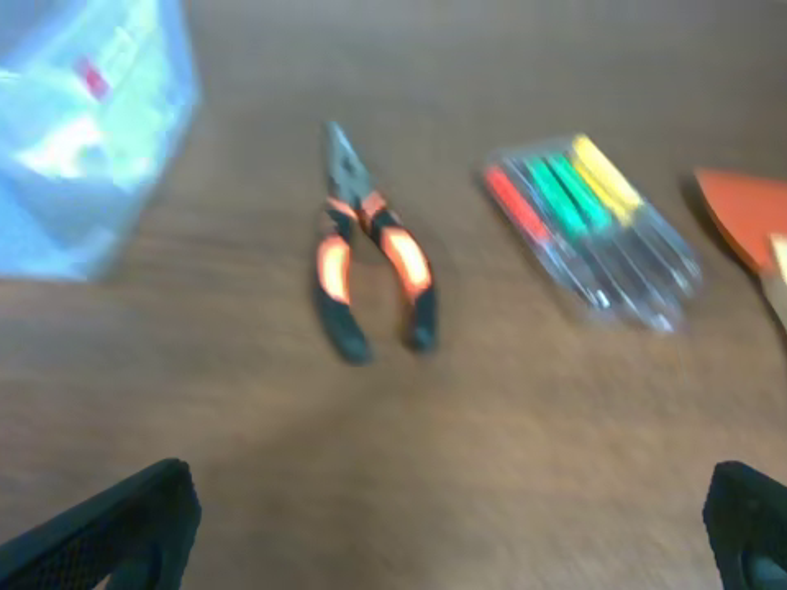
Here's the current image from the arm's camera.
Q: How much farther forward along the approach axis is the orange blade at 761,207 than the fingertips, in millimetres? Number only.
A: 230
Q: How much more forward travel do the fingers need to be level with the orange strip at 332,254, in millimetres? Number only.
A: 165
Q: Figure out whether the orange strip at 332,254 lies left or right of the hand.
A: left
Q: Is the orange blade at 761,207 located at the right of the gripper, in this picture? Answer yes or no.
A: Yes.
